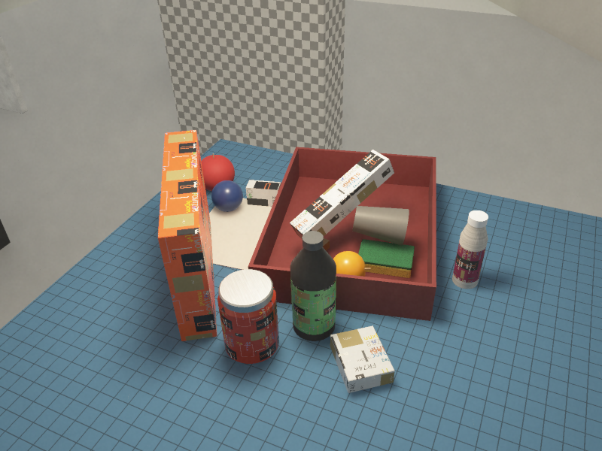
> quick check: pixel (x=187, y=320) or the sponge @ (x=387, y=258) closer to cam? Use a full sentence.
Between pixel (x=187, y=320) and the sponge @ (x=387, y=258), the one that comes first in depth is pixel (x=187, y=320).
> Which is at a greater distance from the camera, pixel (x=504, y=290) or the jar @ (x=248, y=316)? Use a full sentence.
Between pixel (x=504, y=290) and the jar @ (x=248, y=316), the one lying at greater depth is pixel (x=504, y=290).
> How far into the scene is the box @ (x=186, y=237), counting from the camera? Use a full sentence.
The distance from the camera to the box @ (x=186, y=237) is 75.4 centimeters.
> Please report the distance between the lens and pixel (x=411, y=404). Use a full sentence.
The image puts pixel (x=411, y=404) at a depth of 77.5 centimeters.
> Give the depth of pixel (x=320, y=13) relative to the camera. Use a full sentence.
Pixel (x=320, y=13) sits 219.0 centimeters from the camera.
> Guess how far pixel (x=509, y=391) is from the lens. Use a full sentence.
The camera sees pixel (x=509, y=391) at a depth of 78.7 centimeters.
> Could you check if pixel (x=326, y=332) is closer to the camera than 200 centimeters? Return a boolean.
true
